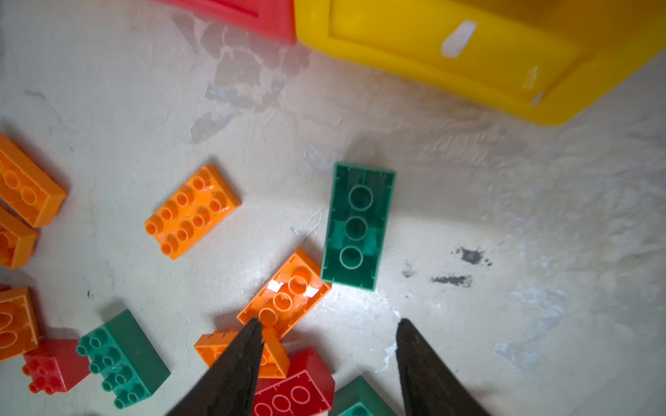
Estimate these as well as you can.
[request] Pixel (136, 85) vs the yellow bin near (469, 54), which is nearer the lens?
[reply] The yellow bin near (469, 54).
[request] Pixel (164, 353) vs the red bin near (252, 14), which is nearer the lens?
[reply] The red bin near (252, 14).
[request] Pixel (462, 179) vs pixel (275, 287), which is nearer the lens?
[reply] Pixel (462, 179).
[request] Depth reading at the upturned green brick near (356, 227) (metres)?
[reply] Approx. 0.130 metres.
[request] how far apart the yellow bin near (469, 54) and the upturned green brick near (356, 227)
I need it in metres.
[reply] Approx. 0.086 metres.
[request] is pixel (605, 143) closer than 0.3 metres to the camera
Answer yes or no.
[reply] Yes.
[request] Pixel (600, 333) — depth (metres)?
[reply] Approx. 0.141 metres.
